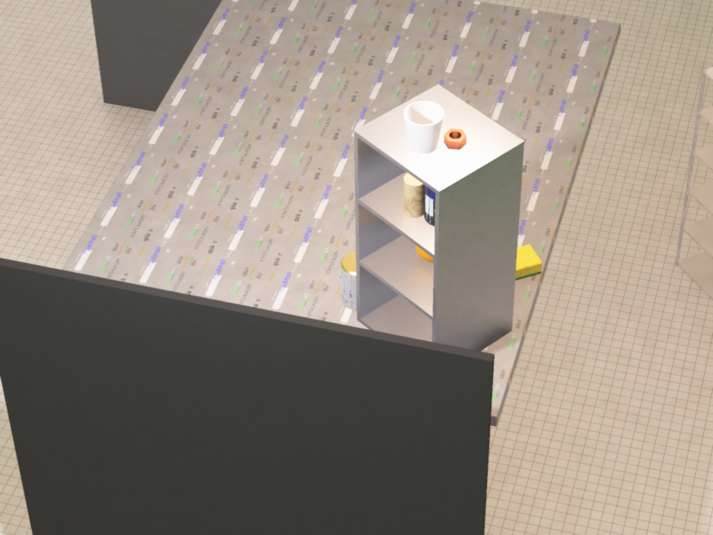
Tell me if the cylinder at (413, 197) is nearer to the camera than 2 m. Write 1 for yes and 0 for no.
0
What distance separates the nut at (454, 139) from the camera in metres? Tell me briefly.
It's 3.52 m away.
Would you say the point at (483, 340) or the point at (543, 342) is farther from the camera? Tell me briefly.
The point at (543, 342), it's more distant.
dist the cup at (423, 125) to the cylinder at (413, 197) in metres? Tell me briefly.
Somewhere around 0.19 m.
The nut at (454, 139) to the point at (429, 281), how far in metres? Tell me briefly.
Around 0.36 m.
